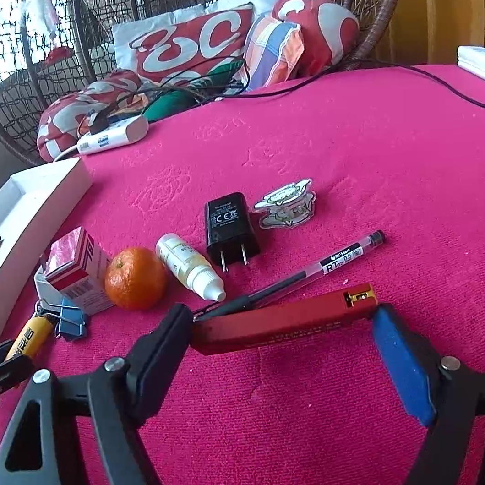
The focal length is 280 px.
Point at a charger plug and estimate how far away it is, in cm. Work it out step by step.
Position in the image: (230, 235)
Opposite edges: (206, 239), (251, 225)
Size in the image = √((251 − 206)² + (239 − 225)²) = 47 px
True size ≈ 2.8 cm
Depth = focal length × true size / size in the image = 280 × 2.8 / 47 = 16.7 cm
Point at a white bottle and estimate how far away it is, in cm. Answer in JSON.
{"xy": [189, 266], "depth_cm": 15.2}
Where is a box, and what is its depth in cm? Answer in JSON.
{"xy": [77, 264], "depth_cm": 13.4}
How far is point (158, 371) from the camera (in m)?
0.07
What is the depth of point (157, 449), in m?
0.10
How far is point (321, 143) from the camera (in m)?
0.25
